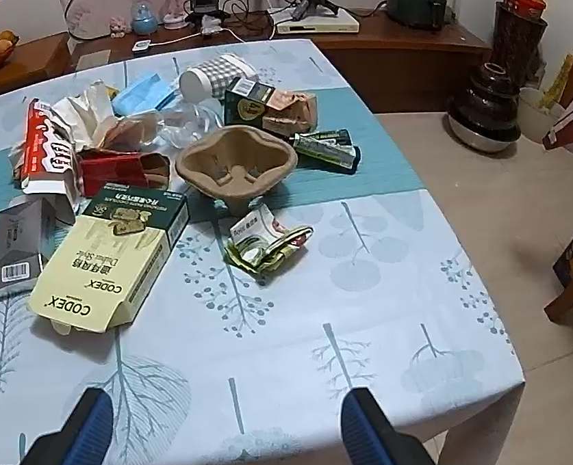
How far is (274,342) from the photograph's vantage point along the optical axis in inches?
11.79

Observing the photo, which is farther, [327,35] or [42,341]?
[327,35]

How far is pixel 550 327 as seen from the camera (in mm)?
1050

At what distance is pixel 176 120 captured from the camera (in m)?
0.425

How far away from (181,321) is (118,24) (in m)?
1.652

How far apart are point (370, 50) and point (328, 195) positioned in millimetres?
1323

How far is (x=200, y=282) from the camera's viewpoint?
0.334 metres

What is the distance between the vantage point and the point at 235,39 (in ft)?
4.625

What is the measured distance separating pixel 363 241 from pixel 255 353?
0.470 feet

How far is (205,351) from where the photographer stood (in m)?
0.292

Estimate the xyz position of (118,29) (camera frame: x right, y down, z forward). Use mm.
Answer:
(-666, -884, 1524)

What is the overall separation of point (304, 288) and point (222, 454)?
0.145 meters

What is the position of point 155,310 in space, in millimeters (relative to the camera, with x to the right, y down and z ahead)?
(-103, 61, 313)

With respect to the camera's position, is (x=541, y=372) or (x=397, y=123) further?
(x=397, y=123)

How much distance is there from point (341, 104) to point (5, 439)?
0.525m

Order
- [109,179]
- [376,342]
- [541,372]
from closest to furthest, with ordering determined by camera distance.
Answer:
[376,342]
[109,179]
[541,372]

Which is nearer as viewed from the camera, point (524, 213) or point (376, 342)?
point (376, 342)

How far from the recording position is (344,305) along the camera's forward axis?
0.324 meters

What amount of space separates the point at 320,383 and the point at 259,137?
242 millimetres

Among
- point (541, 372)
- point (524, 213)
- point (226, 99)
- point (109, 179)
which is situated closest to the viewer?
point (109, 179)

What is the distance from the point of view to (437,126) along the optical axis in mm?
1710

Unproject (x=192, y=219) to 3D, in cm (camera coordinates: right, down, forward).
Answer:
(-8.6, -1.2, 38.3)

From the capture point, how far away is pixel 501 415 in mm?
298
